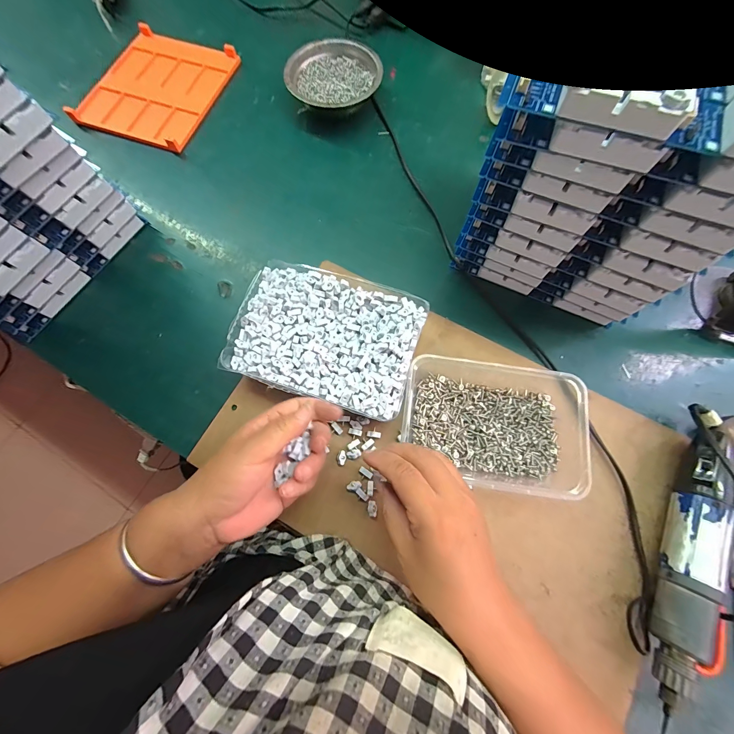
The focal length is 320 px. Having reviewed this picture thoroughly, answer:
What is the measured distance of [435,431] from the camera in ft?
1.015

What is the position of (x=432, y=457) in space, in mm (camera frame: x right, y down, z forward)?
(49, 67, 234)

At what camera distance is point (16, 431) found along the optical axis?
1155 millimetres

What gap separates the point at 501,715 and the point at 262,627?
142mm

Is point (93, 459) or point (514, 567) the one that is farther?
point (93, 459)

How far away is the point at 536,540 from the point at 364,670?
0.206 m

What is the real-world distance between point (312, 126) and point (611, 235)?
40.3 cm

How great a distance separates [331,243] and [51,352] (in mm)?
348

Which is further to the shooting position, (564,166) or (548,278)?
(548,278)

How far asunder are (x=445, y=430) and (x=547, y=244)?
195mm

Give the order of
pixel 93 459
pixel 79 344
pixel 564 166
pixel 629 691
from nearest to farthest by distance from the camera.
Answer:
pixel 564 166 → pixel 629 691 → pixel 79 344 → pixel 93 459

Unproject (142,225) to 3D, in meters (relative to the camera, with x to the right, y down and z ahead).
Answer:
(-0.279, -0.176, 0.395)

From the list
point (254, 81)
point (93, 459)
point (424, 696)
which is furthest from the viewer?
point (93, 459)

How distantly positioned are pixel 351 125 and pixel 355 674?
0.570 metres

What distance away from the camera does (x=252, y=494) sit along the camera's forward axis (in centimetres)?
23.3

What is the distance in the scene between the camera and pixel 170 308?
372mm

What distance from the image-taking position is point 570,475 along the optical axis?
0.294 m

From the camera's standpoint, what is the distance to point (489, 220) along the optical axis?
29.3 cm

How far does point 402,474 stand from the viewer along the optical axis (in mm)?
212

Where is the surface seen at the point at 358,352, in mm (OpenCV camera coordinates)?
(-8, -14, 308)

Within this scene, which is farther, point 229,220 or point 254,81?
point 254,81

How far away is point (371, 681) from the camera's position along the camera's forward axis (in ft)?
0.537

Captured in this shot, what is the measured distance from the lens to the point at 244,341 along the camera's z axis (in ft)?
1.020
